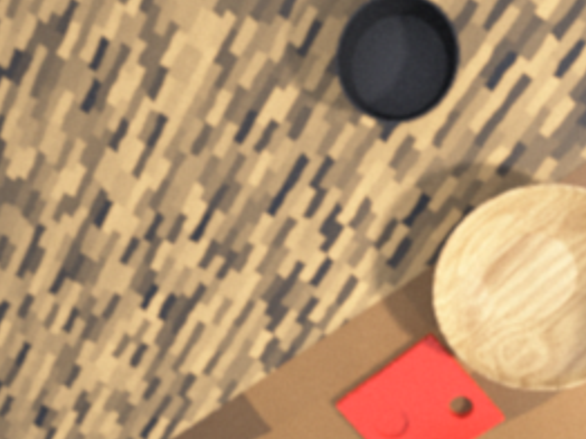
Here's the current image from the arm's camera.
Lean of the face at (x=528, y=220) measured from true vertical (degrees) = 57°
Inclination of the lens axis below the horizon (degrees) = 73°
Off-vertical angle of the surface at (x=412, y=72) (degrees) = 90°
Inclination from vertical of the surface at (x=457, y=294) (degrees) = 49°
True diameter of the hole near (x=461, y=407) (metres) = 0.022 metres
